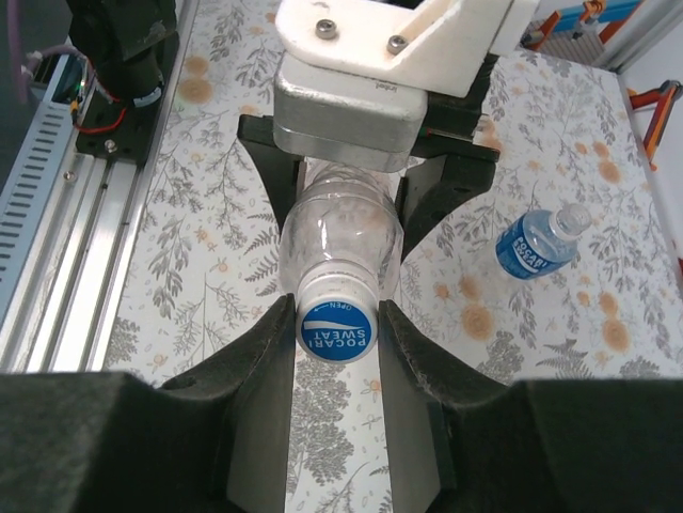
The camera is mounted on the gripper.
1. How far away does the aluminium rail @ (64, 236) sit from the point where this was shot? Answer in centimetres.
40.8 cm
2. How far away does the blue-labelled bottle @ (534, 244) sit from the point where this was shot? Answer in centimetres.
39.5 cm
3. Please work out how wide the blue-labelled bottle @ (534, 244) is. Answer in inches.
3.2 in
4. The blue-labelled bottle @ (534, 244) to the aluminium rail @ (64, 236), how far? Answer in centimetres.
45.4 cm
